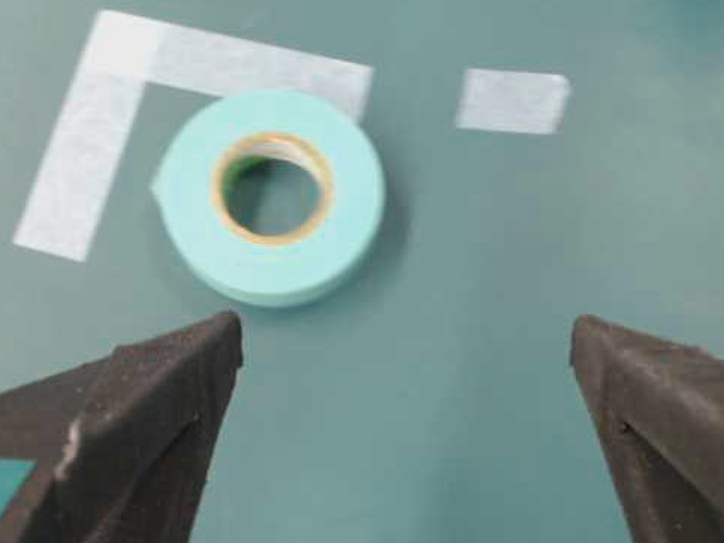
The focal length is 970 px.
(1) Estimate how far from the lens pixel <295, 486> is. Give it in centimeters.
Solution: That's 22.7 centimeters.
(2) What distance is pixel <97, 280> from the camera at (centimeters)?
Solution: Estimated at 24.2 centimeters.
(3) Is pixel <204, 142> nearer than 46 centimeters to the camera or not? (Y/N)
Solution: Y
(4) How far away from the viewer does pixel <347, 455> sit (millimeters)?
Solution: Roughly 229 millimeters from the viewpoint.
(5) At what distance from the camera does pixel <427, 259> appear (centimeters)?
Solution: The camera is 24.5 centimeters from pixel <427, 259>.
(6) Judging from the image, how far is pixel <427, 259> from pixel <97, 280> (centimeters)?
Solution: Somewhere around 8.2 centimeters.
